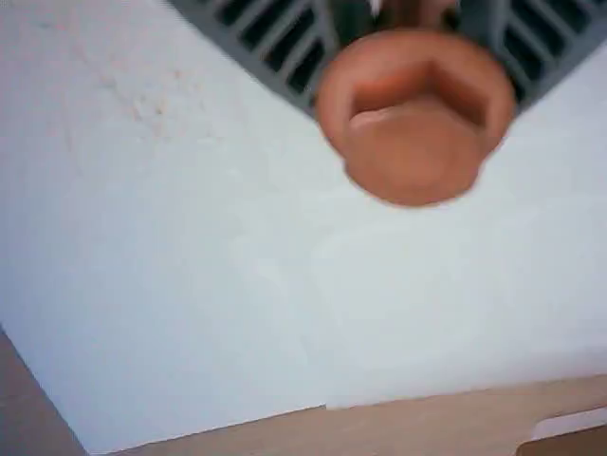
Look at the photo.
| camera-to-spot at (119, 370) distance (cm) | 24.1 |
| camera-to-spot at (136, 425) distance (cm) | 23.0 |
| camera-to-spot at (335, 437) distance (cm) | 24.9 |
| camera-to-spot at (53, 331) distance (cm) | 23.8 |
